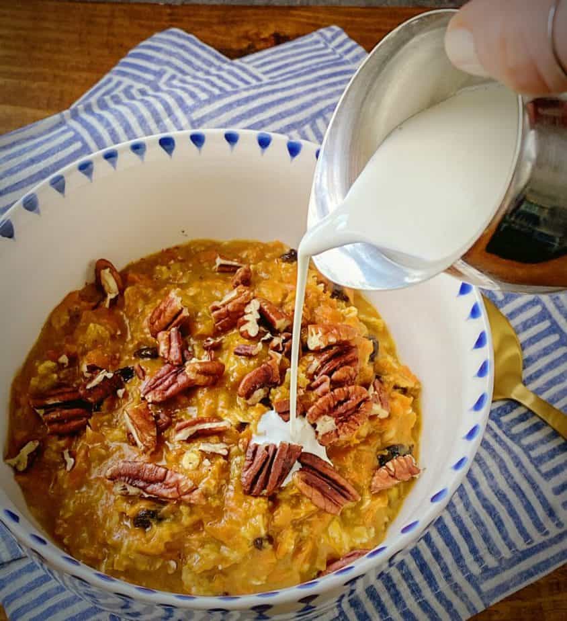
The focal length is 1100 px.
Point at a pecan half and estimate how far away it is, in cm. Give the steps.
Position in the image: (155, 481)
Endpoints: (109, 468), (202, 495)
Size in the image = sqrt((202 - 109)**2 + (495 - 468)**2) = 97 px
Physical size ~ 3.1 cm
Depth = focal length * physical size / size in the image = 1100 * 3.1 / 97 = 35.2 cm
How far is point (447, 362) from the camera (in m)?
0.372
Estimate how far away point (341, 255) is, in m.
0.351
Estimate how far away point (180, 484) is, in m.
0.349
